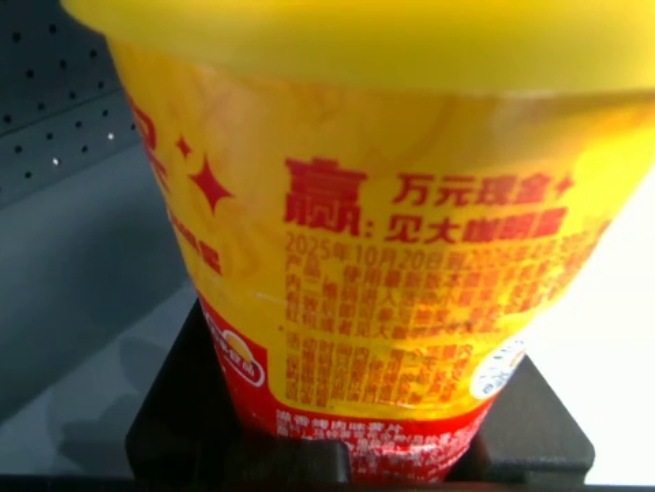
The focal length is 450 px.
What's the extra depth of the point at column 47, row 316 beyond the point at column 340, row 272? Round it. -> 9 in
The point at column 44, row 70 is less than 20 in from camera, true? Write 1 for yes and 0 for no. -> 1
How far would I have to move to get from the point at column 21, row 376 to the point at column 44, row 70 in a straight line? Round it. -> 8 in
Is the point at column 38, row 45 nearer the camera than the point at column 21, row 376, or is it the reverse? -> the point at column 21, row 376
